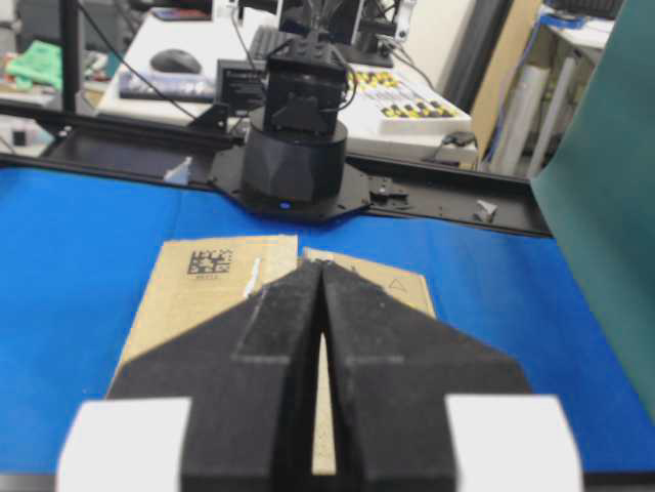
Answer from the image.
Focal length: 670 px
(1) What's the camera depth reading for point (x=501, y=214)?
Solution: 36.9 inches.
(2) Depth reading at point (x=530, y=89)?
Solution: 120.5 inches.
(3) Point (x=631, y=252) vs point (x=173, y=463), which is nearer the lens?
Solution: Point (x=173, y=463).
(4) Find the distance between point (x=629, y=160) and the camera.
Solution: 28.7 inches.
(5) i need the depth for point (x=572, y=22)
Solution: 113.9 inches.
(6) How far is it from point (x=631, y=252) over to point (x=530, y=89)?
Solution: 100.9 inches.
